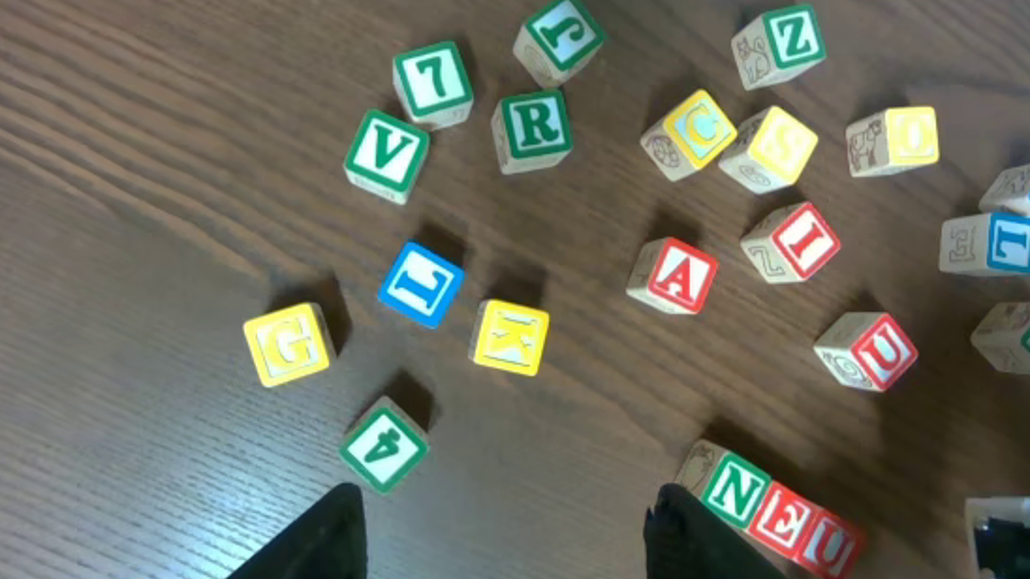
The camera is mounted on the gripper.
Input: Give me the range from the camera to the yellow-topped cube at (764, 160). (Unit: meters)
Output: The camera is separated from the yellow-topped cube at (764, 160) by 0.301 m.
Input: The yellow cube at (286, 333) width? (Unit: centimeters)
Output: The width of the yellow cube at (286, 333) is 3.3 cm.
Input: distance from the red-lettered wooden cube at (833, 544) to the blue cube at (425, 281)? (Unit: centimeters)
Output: Straight-line distance, the red-lettered wooden cube at (833, 544) to the blue cube at (425, 281): 24.2 cm.
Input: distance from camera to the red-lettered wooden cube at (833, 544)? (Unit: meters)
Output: Measured from the camera, the red-lettered wooden cube at (833, 544) is 0.304 m away.
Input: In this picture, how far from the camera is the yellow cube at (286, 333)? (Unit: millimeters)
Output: The camera sees the yellow cube at (286, 333) at a depth of 264 mm.
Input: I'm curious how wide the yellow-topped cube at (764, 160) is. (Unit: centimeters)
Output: To grasp the yellow-topped cube at (764, 160), the gripper must open about 3.6 cm.
